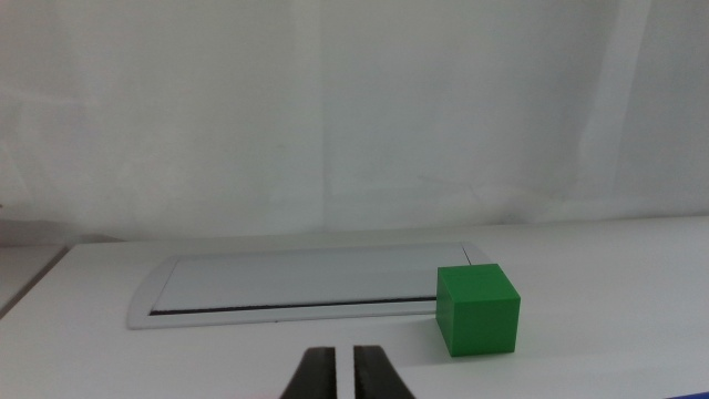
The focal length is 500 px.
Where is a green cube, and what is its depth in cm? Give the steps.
Location: (478, 309)
Edges: (474, 265), (481, 354)
Size in the image = √((481 − 474)² + (354 − 265)²) = 89 px
Real size ≈ 6.5 cm
Distance = focal length × real size / size in the image = 500 × 6.5 / 89 = 36.5 cm
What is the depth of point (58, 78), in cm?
48.9
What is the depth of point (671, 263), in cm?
49.2
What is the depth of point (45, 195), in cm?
55.1
